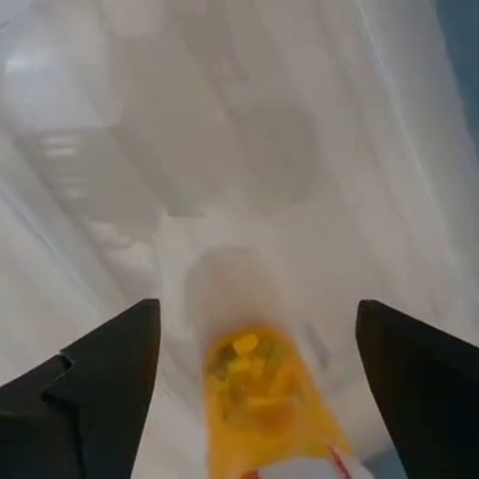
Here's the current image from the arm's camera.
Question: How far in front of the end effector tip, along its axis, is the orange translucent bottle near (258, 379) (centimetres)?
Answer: Approximately 1.9 cm

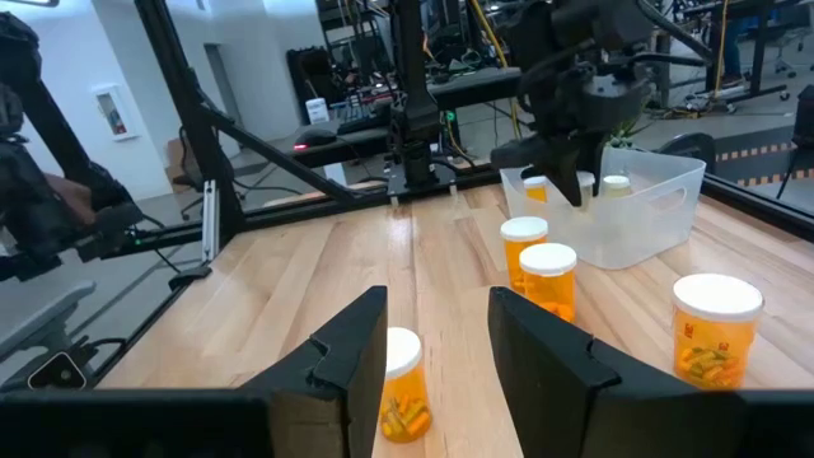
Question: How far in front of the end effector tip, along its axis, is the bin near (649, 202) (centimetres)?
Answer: Approximately 28.3 cm

